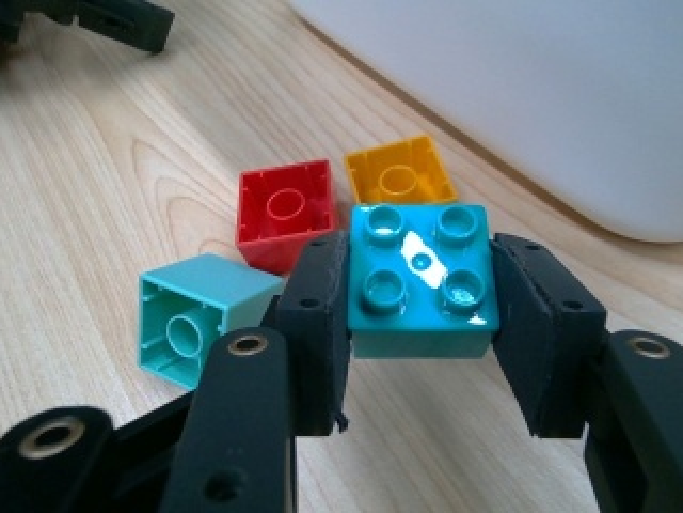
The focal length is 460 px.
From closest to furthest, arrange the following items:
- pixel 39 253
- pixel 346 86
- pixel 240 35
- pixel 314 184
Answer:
pixel 314 184, pixel 39 253, pixel 346 86, pixel 240 35

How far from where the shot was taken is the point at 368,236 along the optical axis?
0.108 meters

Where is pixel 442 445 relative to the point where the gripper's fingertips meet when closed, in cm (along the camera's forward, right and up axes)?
(1.7, 1.0, -4.5)

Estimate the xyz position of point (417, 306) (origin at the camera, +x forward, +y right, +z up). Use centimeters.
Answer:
(9.7, 1.6, -1.1)

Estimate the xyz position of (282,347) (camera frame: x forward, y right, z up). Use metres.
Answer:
(0.073, -0.009, -0.014)

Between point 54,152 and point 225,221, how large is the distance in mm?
104

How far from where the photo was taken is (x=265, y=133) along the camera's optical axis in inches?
8.32

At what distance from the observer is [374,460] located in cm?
13.0

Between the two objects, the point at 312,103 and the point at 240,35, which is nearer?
the point at 312,103

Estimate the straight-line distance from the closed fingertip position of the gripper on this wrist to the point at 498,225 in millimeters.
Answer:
67

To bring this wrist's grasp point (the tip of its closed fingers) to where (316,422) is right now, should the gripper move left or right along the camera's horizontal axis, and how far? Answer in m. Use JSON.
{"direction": "left", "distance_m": 0.023}

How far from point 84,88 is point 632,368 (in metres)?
0.280

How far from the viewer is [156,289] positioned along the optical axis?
14.2 centimetres

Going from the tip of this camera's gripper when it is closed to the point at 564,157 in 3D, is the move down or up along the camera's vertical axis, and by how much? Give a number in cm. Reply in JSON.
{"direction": "up", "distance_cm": 3.9}

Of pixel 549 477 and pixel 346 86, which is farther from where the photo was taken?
pixel 346 86

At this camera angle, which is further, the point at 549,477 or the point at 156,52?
the point at 156,52

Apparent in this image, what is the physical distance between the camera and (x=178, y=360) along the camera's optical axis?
0.150 m

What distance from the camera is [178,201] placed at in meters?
0.198

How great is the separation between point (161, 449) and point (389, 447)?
78mm

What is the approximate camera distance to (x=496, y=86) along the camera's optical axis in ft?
0.469

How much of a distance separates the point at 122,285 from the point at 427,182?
0.119 m

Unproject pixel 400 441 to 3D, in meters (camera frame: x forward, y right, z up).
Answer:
(0.131, 0.017, -0.053)

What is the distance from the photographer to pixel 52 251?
19.5 centimetres

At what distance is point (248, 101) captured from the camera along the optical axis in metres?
0.226

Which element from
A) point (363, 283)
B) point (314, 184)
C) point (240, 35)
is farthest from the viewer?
point (240, 35)

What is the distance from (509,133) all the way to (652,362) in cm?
10.5
